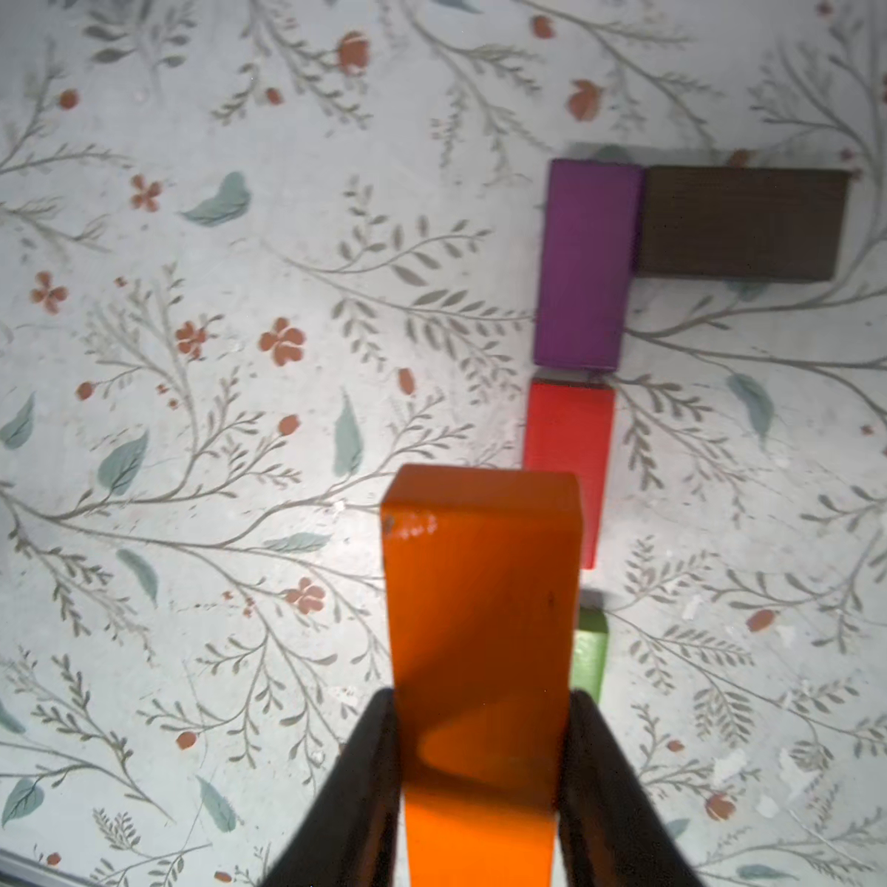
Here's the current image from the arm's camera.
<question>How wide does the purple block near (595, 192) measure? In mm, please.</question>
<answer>The purple block near (595, 192) has a width of 29 millimeters.</answer>
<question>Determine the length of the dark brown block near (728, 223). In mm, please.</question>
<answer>The physical length of the dark brown block near (728, 223) comes to roughly 60 millimeters.</answer>
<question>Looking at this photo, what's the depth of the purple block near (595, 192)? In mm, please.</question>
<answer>The camera sees the purple block near (595, 192) at a depth of 152 millimeters.</answer>
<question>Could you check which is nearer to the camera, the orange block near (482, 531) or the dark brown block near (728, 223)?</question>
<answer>The orange block near (482, 531) and the dark brown block near (728, 223) differ in depth, and the closer of them is the orange block.</answer>
